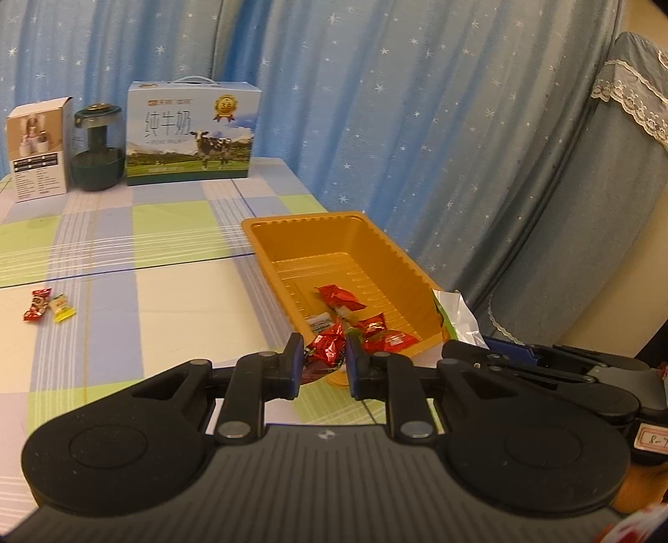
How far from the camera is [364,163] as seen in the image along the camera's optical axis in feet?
2.98

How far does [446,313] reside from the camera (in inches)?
8.74

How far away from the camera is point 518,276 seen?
1.08m

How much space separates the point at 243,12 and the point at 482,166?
88.5cm

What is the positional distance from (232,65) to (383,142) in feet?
1.61

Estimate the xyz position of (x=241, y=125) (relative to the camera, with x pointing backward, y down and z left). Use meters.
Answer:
(-0.581, -0.286, 0.172)

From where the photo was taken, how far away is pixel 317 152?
2.844 ft

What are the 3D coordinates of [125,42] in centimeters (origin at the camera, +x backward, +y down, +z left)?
(-53.3, -58.4, 52.6)

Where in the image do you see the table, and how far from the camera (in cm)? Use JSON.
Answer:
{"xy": [167, 292], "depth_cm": 36.5}

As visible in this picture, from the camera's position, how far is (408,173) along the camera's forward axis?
102.5 centimetres

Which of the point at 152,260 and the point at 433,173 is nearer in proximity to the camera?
the point at 152,260

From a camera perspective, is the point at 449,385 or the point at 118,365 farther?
the point at 118,365

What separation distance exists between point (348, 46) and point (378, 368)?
83.8 centimetres

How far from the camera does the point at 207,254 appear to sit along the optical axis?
438mm

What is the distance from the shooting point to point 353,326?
385 mm

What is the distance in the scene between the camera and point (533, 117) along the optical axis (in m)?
0.78

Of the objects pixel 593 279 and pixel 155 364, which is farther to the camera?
pixel 593 279

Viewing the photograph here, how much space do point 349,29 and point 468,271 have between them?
1123 mm
